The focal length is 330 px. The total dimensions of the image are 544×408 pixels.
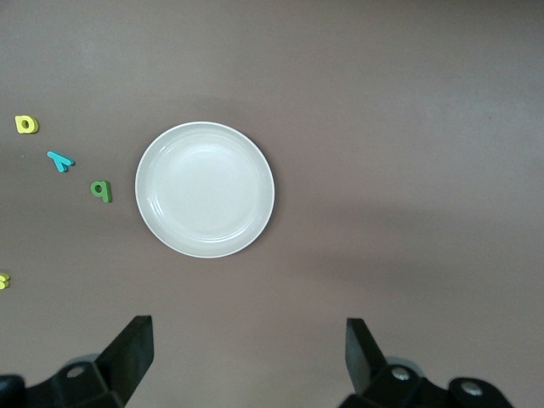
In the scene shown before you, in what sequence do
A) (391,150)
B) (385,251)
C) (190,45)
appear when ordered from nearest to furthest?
1. (190,45)
2. (391,150)
3. (385,251)

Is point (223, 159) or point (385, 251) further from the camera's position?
point (385, 251)

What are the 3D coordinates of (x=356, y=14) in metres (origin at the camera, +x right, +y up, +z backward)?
(0.111, 0.257, -0.439)

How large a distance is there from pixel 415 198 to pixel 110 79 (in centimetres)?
47.5

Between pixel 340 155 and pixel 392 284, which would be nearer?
pixel 340 155

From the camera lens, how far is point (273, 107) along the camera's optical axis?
0.47m

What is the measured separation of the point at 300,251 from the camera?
1.692ft

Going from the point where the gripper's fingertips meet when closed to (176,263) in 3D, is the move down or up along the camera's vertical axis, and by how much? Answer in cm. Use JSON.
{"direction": "down", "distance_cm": 3.2}

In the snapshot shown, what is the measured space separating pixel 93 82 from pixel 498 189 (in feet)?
2.01

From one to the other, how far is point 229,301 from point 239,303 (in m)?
0.02

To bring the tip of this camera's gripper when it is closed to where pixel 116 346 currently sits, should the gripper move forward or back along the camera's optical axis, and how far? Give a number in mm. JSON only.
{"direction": "back", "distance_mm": 43}

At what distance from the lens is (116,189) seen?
494mm

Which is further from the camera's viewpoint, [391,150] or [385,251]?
[385,251]

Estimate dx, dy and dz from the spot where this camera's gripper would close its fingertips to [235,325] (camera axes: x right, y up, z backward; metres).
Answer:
(-0.054, -0.139, -0.382)

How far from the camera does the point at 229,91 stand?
462mm

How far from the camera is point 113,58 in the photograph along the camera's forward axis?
0.45 meters

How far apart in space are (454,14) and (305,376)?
1.973 ft

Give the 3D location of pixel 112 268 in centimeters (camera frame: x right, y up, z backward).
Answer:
(-25.8, -10.1, -52.3)

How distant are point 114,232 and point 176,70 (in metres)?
0.26

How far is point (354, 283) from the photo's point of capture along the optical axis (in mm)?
528

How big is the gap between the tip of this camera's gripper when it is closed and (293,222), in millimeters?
345

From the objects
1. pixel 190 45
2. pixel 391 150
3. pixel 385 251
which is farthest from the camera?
pixel 385 251

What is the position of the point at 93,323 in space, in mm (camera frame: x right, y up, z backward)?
(-303, -198, -546)

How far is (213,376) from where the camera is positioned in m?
0.57

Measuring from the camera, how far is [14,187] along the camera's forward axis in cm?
49.2

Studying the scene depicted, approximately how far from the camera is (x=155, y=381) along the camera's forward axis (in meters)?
0.57

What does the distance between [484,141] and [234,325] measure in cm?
48.1
